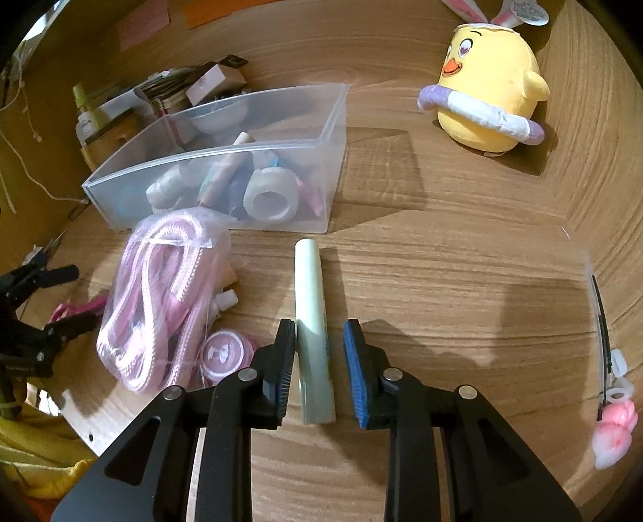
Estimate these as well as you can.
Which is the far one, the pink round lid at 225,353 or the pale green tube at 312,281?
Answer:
As for the pink round lid at 225,353 and the pale green tube at 312,281, the farther away is the pale green tube.
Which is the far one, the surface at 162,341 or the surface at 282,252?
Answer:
As for the surface at 162,341 and the surface at 282,252, the farther away is the surface at 282,252.
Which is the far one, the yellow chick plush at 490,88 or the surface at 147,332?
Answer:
As for the yellow chick plush at 490,88 and the surface at 147,332, the farther away is the yellow chick plush at 490,88.
